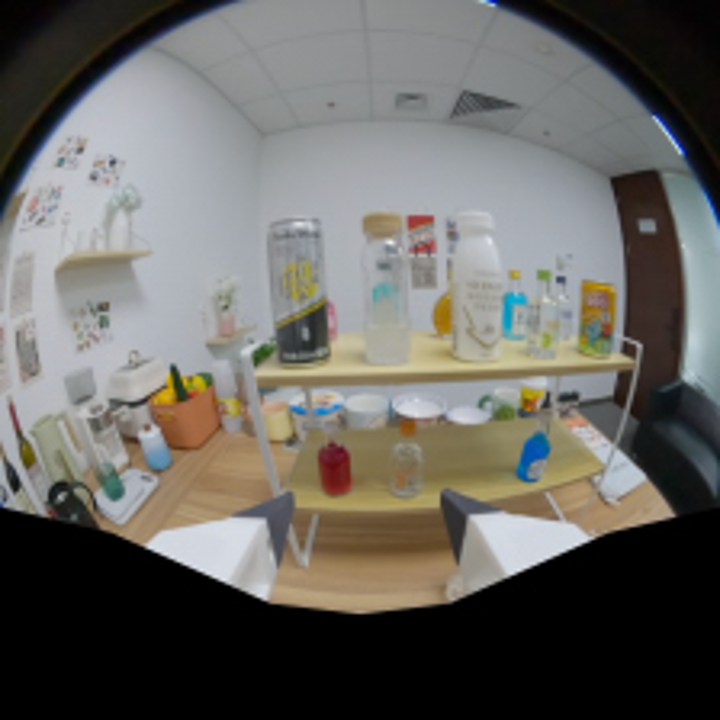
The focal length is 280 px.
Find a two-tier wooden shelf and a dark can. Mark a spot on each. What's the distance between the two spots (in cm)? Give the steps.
Two-tier wooden shelf: pixel (483, 368), depth ≈ 24.5 cm
Dark can: pixel (300, 290), depth ≈ 24.7 cm
Difference across the image ≈ 18.4 cm
Depth difference = 24.7 - 24.5 = 0.2 cm
Straight-line distance = sqrt(difference across the image^2 + depth difference^2) = sqrt(18.4^2 + 0.2^2) = 18.4 cm
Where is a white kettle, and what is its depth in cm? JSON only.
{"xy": [136, 387], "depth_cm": 61.2}
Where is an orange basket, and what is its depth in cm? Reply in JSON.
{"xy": [188, 416], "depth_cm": 63.4}
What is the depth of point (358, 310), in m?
2.065
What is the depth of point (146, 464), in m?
0.572
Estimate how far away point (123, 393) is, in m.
0.603
